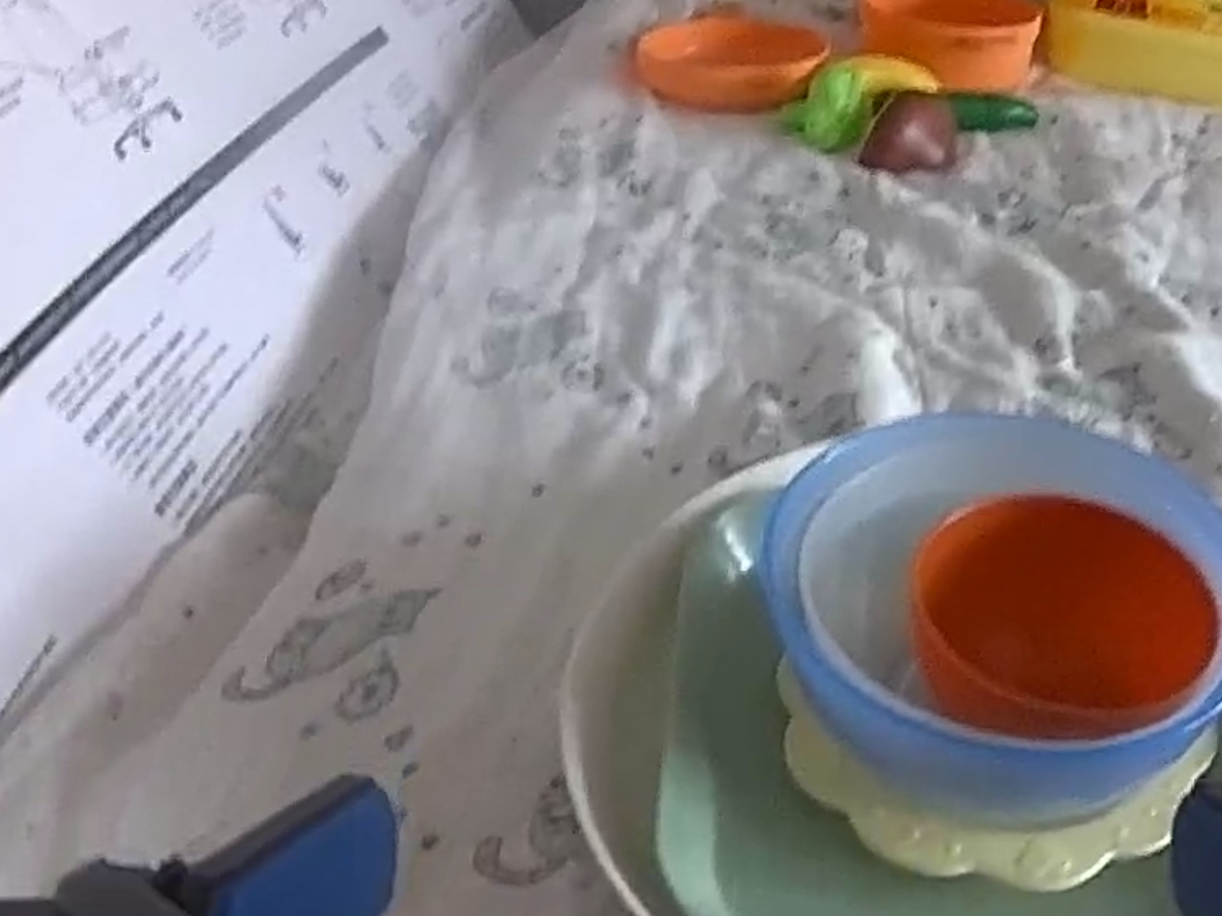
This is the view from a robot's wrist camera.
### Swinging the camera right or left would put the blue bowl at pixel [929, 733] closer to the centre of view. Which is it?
right

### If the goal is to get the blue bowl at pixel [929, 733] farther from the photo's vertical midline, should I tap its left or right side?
left

